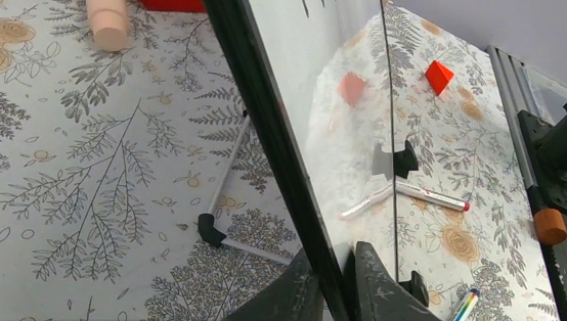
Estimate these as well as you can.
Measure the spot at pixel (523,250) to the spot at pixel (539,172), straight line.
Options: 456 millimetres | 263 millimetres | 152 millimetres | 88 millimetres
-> 152 millimetres
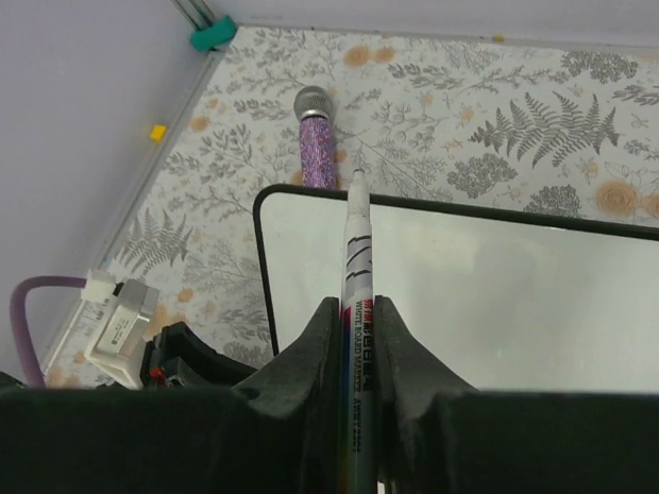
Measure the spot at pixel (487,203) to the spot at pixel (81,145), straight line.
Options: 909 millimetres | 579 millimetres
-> 579 millimetres
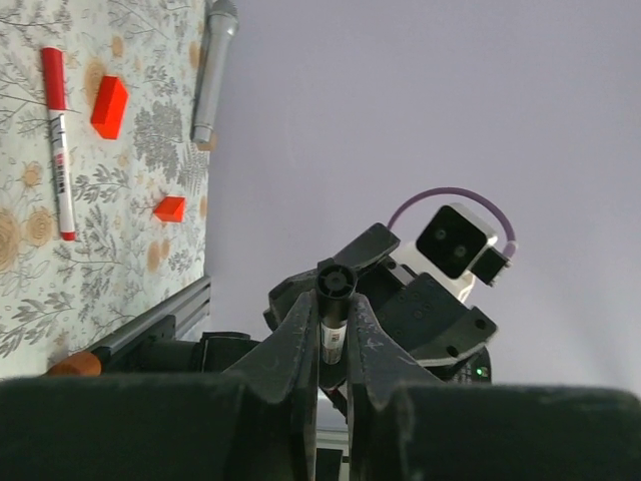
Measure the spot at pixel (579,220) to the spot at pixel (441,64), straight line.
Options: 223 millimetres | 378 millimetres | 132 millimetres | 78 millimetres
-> 378 millimetres
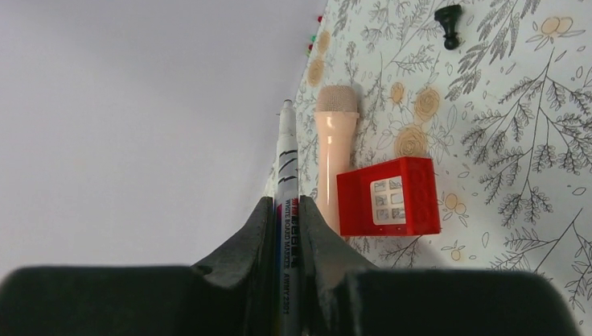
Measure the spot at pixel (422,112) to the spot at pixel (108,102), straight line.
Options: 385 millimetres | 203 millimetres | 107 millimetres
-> 385 millimetres
